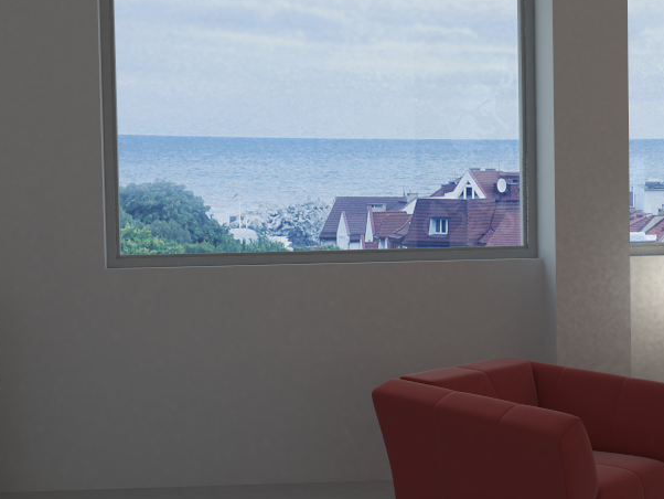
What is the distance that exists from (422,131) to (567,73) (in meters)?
0.82

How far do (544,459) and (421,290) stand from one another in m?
1.83

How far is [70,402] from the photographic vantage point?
5.22 metres

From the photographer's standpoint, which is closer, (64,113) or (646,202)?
(64,113)

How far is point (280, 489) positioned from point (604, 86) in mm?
2743

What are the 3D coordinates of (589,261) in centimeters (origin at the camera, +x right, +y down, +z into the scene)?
(136, 6, 531)

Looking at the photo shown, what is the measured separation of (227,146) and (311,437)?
1.67 metres

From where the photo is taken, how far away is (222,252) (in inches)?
213

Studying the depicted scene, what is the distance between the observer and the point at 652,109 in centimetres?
566

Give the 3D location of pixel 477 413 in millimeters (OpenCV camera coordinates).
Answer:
(567, 644, 3895)

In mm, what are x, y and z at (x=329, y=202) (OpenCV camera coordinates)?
(-18, -261, 5474)

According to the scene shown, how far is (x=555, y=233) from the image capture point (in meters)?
5.28

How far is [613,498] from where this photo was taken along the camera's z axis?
12.7 feet

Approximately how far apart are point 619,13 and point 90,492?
379 centimetres

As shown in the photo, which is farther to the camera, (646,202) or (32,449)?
(646,202)

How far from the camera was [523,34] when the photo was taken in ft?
18.2

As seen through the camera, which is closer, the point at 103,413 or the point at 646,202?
the point at 103,413

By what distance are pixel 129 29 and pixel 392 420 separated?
2.63m

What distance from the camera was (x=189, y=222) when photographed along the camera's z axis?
5393mm

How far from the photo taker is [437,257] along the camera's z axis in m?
5.52

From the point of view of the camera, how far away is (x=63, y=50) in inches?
203
